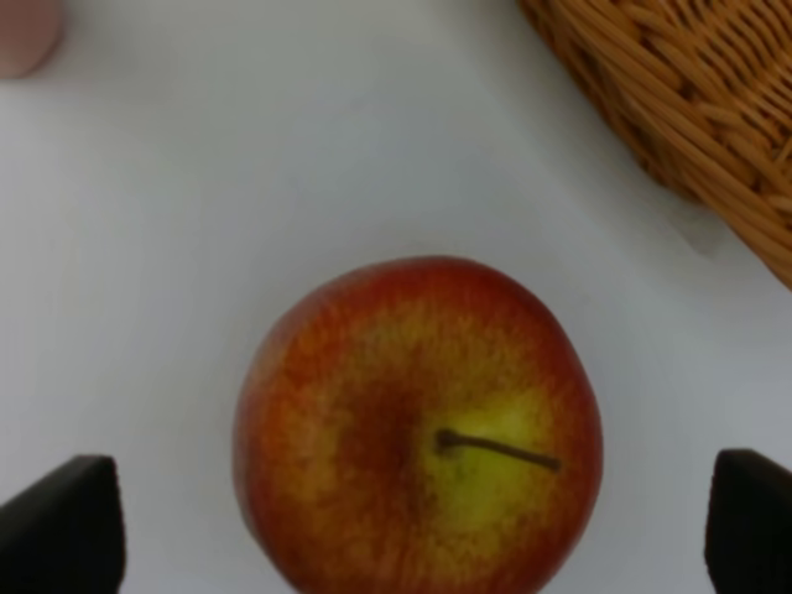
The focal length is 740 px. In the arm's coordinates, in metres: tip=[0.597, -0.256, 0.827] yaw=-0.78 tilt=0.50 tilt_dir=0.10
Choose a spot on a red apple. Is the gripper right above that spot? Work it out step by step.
Red apple: at (413, 433)
Going straight down, the gripper lands at: (389, 469)
Gap right in the picture: about 0.006 m
Gap up in the picture: about 0.005 m
Picture right, in the arm's axes = (cos(yaw), sin(yaw)) = (cos(-0.78), sin(-0.78)) = (0.711, -0.703)
Picture up, in the arm's axes = (-sin(yaw), cos(yaw)) = (0.703, 0.711)
Move = gap right * picture right + gap up * picture up = 0.006 * (0.711, -0.703) + 0.005 * (0.703, 0.711) = (0.008, -0.001) m
New position = tip + move = (0.597, -0.256) + (0.008, -0.001) = (0.605, -0.257) m
Length of the move = sqrt(0.008^2 + (-0.001)^2) = 0.008 m
Lined up (within 0.02 m)? 0.008 < 0.02, so yes
